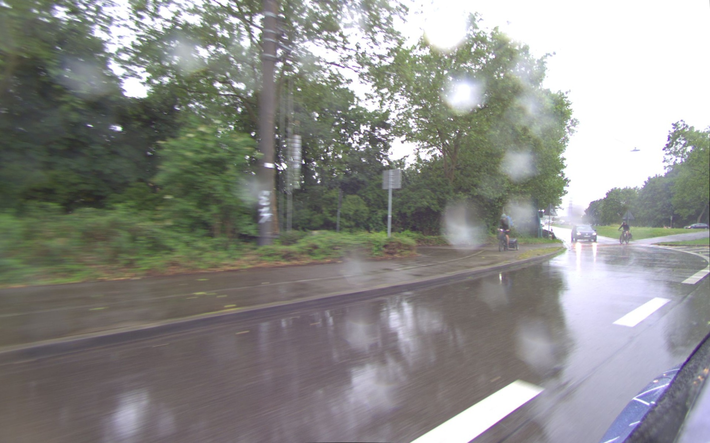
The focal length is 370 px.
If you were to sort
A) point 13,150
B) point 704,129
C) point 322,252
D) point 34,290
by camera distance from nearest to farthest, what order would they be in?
point 34,290 → point 322,252 → point 13,150 → point 704,129

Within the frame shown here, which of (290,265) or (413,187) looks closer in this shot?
(290,265)

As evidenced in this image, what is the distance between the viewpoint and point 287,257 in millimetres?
10708

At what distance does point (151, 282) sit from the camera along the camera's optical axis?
24.1 ft

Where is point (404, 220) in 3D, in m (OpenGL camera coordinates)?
(3.50, -0.19, -23.76)

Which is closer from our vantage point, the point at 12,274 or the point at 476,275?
the point at 12,274

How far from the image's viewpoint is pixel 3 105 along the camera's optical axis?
1540cm

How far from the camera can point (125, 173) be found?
16429 mm

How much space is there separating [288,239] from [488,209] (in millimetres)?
17963

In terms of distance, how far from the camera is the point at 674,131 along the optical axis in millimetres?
31296

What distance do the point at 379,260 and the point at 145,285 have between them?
736 cm

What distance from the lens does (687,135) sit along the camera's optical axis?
33.7m

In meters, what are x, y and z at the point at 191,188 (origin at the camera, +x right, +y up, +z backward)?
(-4.42, 0.77, -10.21)

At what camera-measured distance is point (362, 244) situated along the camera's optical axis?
12529mm

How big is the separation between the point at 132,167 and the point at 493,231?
23.9 meters

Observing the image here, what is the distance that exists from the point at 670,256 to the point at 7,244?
2244cm

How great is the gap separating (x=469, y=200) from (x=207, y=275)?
22013 millimetres

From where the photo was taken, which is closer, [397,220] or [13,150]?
[13,150]

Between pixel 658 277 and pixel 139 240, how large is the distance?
44.0 feet

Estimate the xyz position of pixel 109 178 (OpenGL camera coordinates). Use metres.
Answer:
(-10.53, 1.65, -16.07)

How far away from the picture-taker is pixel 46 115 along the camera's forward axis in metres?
17.1

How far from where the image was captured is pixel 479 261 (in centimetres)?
1195

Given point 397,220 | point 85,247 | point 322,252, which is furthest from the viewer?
point 397,220
